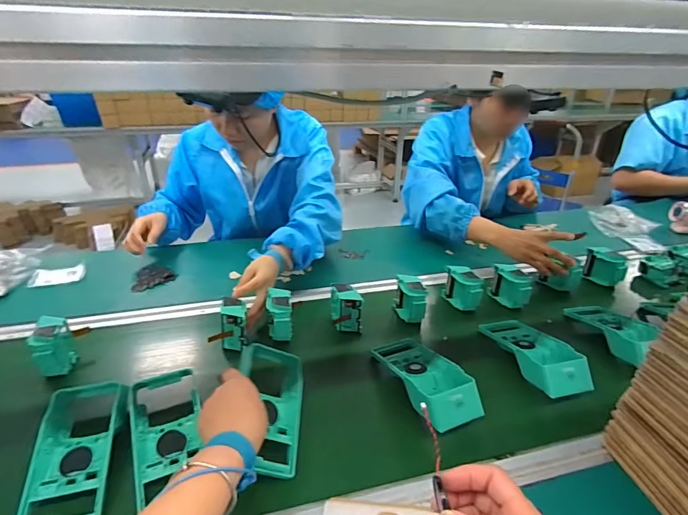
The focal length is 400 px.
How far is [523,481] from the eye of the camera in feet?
1.53

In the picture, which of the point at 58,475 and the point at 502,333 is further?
the point at 502,333

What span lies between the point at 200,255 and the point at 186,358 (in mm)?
351

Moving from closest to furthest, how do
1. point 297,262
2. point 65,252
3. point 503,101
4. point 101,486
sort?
1. point 101,486
2. point 297,262
3. point 65,252
4. point 503,101

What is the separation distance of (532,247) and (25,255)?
3.642ft

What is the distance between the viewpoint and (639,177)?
1.39 meters

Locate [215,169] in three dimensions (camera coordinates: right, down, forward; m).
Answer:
(-0.327, -0.224, 1.012)

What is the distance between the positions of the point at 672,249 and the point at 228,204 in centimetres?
112.1

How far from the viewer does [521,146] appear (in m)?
1.20

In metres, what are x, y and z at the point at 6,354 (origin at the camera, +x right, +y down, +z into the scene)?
(-0.577, 0.167, 0.679)

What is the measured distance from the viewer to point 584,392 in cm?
57.5

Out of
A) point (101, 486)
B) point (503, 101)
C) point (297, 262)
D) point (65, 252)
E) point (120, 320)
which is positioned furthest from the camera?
point (503, 101)

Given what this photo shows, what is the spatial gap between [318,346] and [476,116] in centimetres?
77.3

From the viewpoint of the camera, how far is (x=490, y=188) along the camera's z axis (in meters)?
1.17

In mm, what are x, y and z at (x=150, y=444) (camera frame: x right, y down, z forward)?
(-238, 231, 490)

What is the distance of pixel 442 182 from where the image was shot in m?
1.01

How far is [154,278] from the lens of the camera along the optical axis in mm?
861

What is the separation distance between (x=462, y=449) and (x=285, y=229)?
512 millimetres

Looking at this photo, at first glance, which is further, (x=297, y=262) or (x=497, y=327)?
(x=297, y=262)

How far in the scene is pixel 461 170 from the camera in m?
1.14

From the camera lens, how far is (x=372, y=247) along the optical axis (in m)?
1.03

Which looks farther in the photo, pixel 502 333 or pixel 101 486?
pixel 502 333

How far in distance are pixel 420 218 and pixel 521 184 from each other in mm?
319
